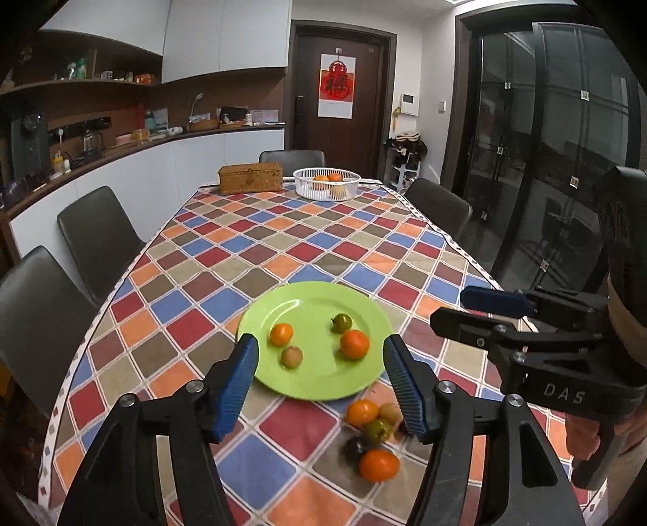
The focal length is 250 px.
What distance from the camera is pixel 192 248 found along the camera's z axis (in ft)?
1.826

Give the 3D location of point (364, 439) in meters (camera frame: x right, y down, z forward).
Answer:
(0.047, 0.176, 0.222)

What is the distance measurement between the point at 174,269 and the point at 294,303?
294 mm

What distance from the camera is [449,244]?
2.136 feet

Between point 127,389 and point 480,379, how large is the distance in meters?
0.514

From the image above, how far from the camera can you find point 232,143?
1665 millimetres

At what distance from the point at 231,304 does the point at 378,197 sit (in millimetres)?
764

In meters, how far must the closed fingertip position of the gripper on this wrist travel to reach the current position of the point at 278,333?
0.209

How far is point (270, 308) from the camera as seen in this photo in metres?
0.383

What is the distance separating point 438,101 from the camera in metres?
1.560

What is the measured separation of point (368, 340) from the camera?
324 mm

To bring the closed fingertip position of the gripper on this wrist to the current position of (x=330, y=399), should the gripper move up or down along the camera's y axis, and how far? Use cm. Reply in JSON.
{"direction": "down", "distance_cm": 10.7}

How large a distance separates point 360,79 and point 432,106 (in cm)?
74.5

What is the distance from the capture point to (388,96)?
1.820 m

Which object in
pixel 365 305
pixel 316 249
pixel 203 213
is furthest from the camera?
pixel 203 213

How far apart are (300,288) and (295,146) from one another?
2172 mm

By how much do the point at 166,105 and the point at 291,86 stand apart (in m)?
1.139

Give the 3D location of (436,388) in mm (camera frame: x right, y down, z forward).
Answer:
(41, 40, 75)

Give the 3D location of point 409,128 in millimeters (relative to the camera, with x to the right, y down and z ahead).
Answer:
(865, -1427, 2004)

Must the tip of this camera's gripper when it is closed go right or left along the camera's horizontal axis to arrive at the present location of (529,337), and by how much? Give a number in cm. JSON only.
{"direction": "right", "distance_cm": 10.0}

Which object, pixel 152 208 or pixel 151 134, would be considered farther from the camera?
pixel 151 134

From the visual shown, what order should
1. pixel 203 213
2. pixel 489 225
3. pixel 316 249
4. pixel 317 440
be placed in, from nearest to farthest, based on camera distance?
1. pixel 317 440
2. pixel 316 249
3. pixel 203 213
4. pixel 489 225

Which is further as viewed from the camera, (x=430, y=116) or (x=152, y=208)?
(x=430, y=116)

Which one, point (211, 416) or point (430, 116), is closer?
point (211, 416)

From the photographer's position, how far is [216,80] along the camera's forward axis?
1.470 m

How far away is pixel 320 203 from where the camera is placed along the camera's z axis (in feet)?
2.756

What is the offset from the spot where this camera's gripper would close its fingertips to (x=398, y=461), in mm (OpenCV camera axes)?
(79, 152, 58)
